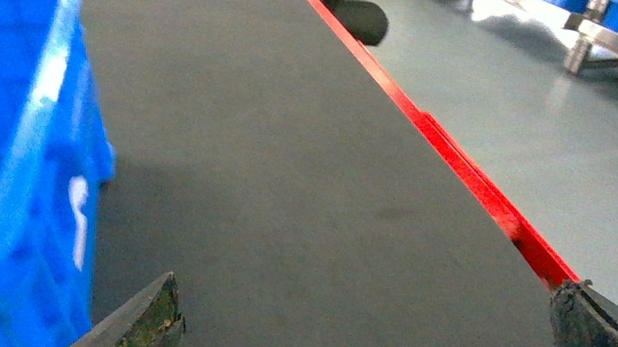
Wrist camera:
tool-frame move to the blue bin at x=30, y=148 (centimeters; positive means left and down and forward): [15.5, 2.7, 12.4]
